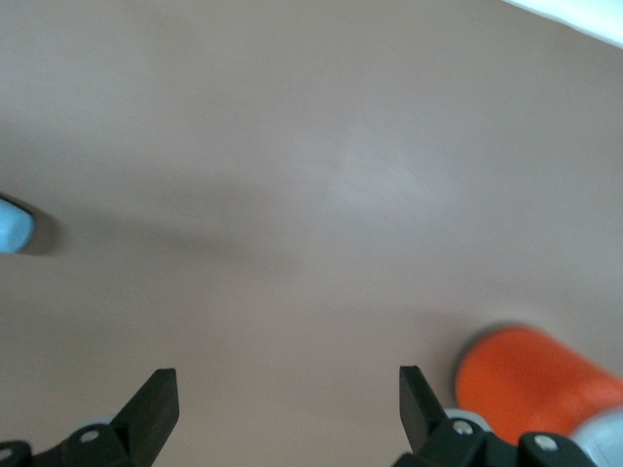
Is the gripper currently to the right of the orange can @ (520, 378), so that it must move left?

No

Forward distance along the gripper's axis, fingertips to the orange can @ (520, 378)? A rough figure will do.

0.28 m

